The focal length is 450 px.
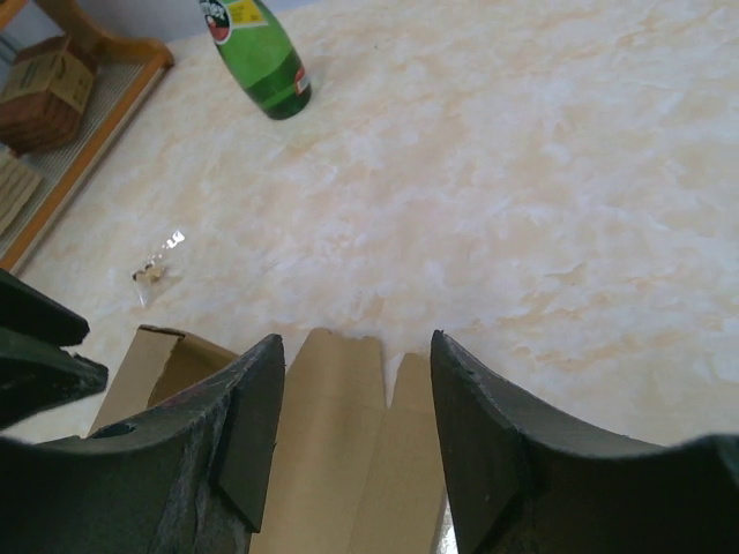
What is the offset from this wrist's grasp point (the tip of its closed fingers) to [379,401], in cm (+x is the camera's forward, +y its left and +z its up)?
(16.5, -1.1, -6.3)

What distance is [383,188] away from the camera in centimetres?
39.9

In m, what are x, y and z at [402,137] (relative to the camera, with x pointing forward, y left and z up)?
(0.419, -0.031, 0.132)

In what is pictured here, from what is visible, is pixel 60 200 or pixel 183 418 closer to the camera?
pixel 183 418

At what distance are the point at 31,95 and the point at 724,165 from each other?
0.749 meters

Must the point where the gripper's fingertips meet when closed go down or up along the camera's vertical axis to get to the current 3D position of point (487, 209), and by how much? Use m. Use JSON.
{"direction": "up", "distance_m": 0.076}

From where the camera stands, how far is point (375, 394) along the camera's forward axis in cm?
31.8

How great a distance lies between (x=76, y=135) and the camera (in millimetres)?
607

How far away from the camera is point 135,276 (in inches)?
17.54

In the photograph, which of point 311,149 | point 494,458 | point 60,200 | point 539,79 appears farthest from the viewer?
point 60,200

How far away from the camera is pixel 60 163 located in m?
0.595

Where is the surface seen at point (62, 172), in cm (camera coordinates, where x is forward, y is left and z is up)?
(58.0, 39.7, 14.0)

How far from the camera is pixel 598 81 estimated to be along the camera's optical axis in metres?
0.371

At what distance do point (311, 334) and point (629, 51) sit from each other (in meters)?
0.352

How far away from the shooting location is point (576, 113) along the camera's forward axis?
0.364 meters

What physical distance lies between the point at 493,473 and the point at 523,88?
0.392 meters

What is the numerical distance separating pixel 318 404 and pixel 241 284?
14.0 cm

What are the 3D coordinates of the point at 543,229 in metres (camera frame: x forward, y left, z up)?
(0.329, -0.127, 0.038)

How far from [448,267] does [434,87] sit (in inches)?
7.82

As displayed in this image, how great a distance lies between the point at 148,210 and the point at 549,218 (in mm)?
419

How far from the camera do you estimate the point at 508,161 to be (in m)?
0.366

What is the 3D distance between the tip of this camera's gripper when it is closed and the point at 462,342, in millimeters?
179

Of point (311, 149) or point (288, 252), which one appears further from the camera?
point (311, 149)

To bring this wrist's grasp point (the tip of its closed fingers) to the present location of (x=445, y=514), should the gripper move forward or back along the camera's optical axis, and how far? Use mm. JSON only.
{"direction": "forward", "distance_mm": 120}

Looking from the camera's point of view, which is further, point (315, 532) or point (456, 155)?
point (456, 155)

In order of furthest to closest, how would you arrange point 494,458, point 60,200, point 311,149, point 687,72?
point 60,200, point 311,149, point 687,72, point 494,458

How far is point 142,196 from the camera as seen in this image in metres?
0.522
